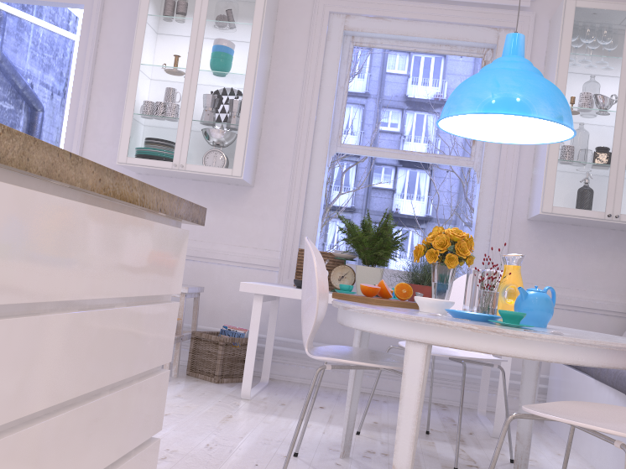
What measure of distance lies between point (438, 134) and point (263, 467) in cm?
299

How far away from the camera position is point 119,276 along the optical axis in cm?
129

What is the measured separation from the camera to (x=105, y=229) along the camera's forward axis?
3.94 ft

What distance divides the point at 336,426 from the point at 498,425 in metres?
0.86

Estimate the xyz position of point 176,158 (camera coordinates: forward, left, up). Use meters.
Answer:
(4.64, 0.85, 0.47)

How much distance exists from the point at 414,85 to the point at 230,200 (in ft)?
4.84

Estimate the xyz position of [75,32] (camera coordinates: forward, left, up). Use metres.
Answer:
(7.34, 2.36, 2.01)

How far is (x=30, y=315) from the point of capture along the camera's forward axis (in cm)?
100

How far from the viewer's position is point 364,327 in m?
2.42

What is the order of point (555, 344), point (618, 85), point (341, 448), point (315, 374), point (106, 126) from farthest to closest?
1. point (106, 126)
2. point (618, 85)
3. point (341, 448)
4. point (315, 374)
5. point (555, 344)

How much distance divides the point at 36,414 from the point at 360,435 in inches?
99.6

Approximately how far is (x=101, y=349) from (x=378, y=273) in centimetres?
312

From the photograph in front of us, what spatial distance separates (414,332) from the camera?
7.45 feet

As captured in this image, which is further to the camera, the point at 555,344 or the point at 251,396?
the point at 251,396

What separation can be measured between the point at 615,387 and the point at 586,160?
5.46 feet

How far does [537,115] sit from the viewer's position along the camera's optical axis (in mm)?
2858

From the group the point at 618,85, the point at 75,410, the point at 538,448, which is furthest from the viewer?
the point at 618,85

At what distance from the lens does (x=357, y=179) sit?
27.2 feet

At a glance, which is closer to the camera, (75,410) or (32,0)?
(75,410)

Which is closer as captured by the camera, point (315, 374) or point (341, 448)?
point (315, 374)

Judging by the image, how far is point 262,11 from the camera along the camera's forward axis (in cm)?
465

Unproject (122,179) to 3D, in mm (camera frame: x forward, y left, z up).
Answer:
(1247, 321, 93)

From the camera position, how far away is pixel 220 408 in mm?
3644
